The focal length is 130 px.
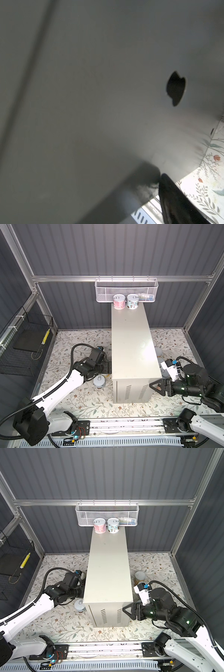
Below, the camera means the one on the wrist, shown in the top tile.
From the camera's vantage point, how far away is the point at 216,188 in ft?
0.803

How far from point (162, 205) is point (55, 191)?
7.5 centimetres

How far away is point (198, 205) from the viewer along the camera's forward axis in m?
0.259

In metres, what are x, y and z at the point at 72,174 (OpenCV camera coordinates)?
(-0.016, 0.024, 0.053)

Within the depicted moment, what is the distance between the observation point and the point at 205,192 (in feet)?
0.837

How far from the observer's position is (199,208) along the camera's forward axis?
258mm

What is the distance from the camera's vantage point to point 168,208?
79 millimetres

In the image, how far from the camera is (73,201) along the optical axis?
5.9 centimetres

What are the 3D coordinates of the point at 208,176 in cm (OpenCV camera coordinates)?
(20.3, 12.8, 25.6)

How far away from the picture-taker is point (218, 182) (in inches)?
9.62

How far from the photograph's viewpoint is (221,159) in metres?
0.247

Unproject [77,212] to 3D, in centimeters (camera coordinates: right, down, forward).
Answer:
(-1.6, 4.5, 6.3)

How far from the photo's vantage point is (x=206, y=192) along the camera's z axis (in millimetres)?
254
